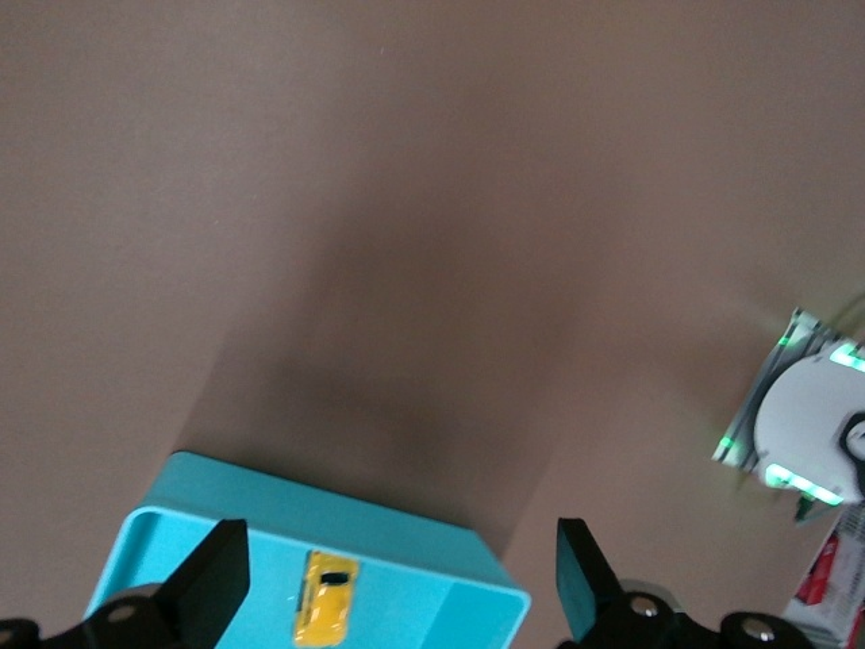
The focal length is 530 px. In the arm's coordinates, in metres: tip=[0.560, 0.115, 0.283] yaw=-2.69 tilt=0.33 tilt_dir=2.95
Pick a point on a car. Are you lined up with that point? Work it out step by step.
Car: pixel (329, 599)
Going straight down, the gripper lands at: (330, 313)
Gap right in the picture: about -0.024 m
Gap up in the picture: about -0.247 m
Picture right, in the arm's axes = (cos(yaw), sin(yaw)) = (cos(-2.69), sin(-2.69)) = (-0.900, -0.436)
Picture up, in the arm's axes = (-sin(yaw), cos(yaw)) = (0.436, -0.900)
Move = gap right * picture right + gap up * picture up = -0.024 * (-0.900, -0.436) + (-0.247) * (0.436, -0.900) = (-0.086, 0.233) m
New position = tip + move = (0.560, 0.115) + (-0.086, 0.233) = (0.474, 0.348) m
Distance to move = sqrt((-0.086)^2 + 0.233^2) = 0.248 m
Lined up (within 0.02 m)? 0.248 >= 0.02, so no
